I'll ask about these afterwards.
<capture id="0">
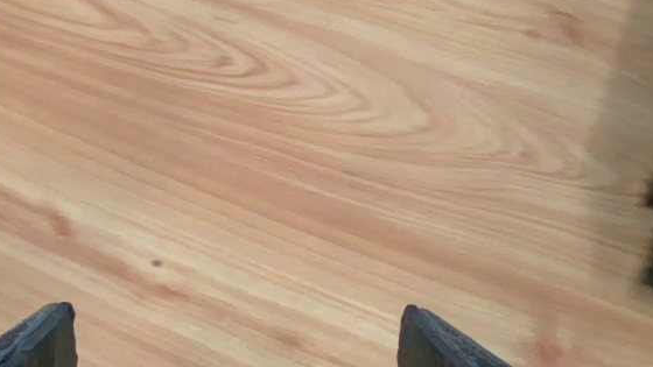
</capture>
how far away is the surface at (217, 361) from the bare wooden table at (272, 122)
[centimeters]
11.8
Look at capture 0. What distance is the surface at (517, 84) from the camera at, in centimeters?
38.2
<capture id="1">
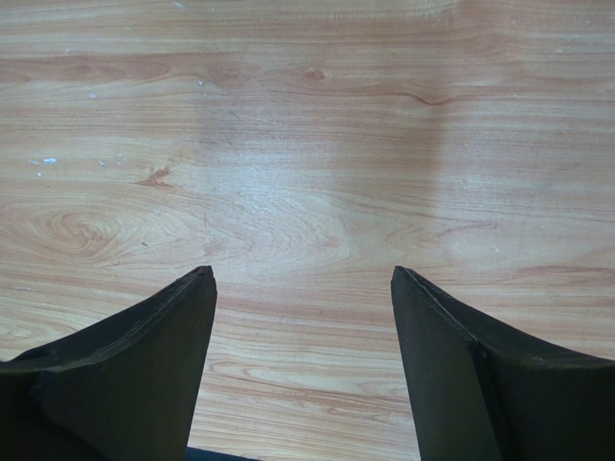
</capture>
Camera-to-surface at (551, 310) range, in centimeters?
22.3
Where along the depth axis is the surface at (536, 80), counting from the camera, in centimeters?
19.3
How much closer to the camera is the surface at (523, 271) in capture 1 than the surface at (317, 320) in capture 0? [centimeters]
8.8
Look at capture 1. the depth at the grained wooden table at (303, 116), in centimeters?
21.9
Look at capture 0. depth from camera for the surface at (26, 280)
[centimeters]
30.4
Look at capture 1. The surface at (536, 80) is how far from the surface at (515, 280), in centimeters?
10.2
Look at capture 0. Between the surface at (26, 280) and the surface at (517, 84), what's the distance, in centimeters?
24.6
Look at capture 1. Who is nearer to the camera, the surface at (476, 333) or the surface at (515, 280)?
surface at (476, 333)
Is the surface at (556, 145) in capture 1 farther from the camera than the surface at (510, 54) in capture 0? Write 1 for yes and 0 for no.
0
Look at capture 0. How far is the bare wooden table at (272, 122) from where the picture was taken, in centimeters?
35.6
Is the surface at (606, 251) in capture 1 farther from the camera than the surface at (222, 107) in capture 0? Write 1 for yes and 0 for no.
0
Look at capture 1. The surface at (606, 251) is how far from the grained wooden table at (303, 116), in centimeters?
17.0
